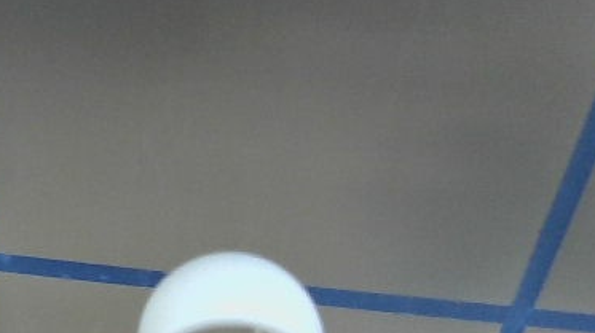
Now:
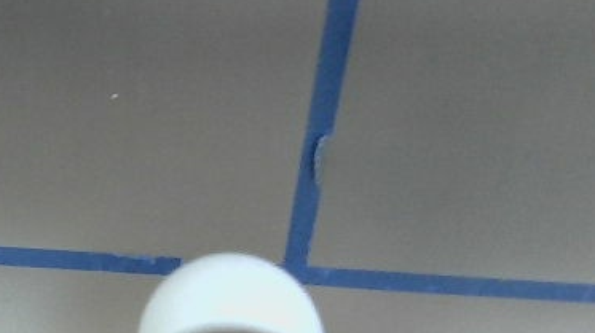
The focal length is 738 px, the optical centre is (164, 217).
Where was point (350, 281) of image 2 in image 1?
[36, 271]
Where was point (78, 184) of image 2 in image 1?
out of view
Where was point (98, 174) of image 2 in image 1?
out of view
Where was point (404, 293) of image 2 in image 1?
[89, 286]
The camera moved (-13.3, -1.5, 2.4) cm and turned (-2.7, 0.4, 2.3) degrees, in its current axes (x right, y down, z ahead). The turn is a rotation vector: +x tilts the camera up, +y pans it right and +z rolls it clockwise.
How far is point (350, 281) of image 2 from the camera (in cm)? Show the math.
Same point in image 1: (36, 271)
Lens distortion: small
With the camera's turn undone = (36, 271) rotated by (2.7, -0.4, -2.3) degrees = (33, 241)
Shift in x = 33 − 350 = -317 px
Pixels from centre = 33 − 164 = -131 px
Depth = (focal length × move right − pixels from centre × move ahead) ÷ shift = (738 × (-13.3) − (-131) × 2.4) ÷ (-317) = (-9815.4 − (-314.4)) ÷ (-317) = -9501 ÷ (-317) = 30.0 cm
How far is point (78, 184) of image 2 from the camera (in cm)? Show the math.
Same point in image 1: out of view, so can't triangulate
Depth by eye ≈ 28.5 cm
